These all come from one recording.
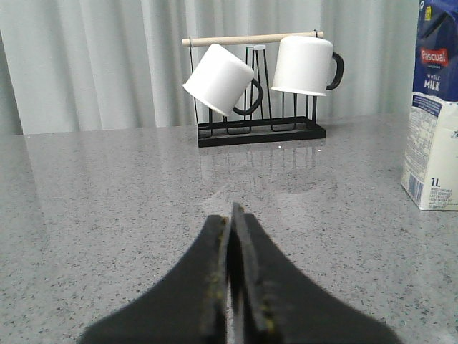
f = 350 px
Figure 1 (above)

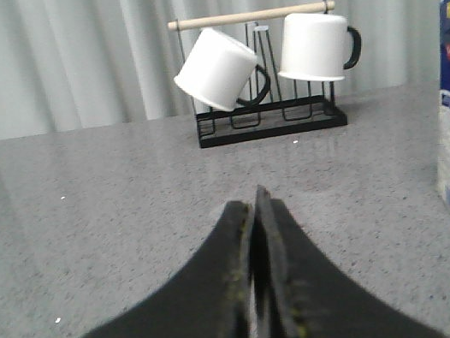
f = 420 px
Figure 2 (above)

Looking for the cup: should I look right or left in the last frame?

right

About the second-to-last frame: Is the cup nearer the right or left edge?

right

